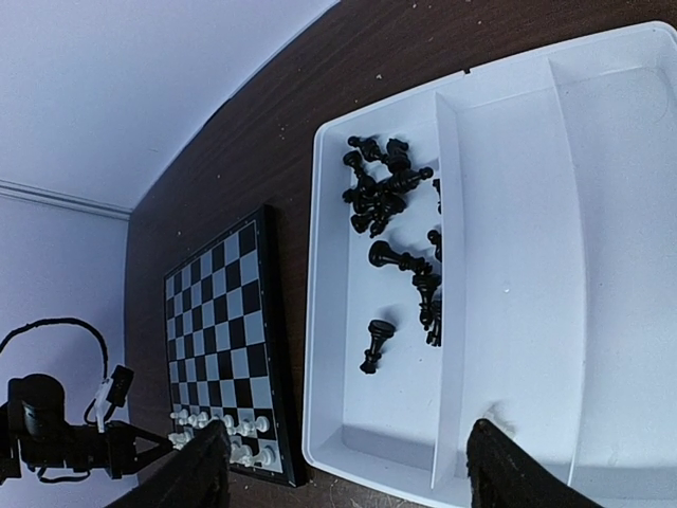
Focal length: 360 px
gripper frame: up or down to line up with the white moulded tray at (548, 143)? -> up
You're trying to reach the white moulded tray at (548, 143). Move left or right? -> right
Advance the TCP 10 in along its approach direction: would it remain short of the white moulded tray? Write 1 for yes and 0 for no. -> 0
